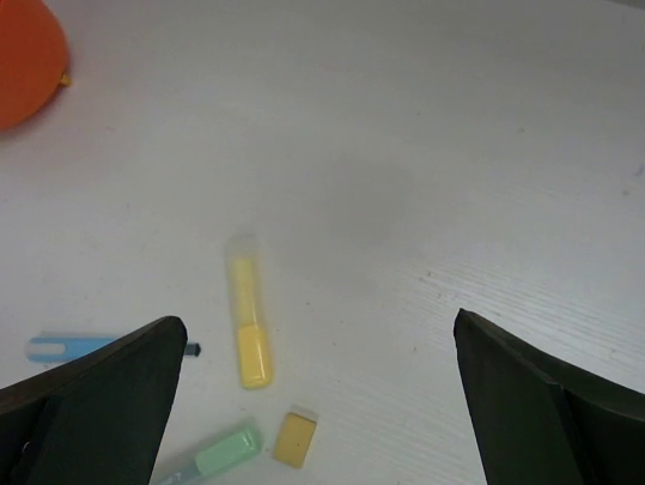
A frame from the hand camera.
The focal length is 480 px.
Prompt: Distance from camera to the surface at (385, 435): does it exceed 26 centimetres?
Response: Yep.

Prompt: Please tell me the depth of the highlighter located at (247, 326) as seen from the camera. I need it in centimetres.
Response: 36.8 centimetres or so.

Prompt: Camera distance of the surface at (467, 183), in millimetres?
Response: The depth is 382 millimetres.

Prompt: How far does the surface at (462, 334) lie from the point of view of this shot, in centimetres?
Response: About 13.9 centimetres from the camera.

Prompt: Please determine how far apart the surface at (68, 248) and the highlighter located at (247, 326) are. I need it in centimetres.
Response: Close to 17.9 centimetres.

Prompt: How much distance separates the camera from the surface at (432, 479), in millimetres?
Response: Maybe 322 millimetres.

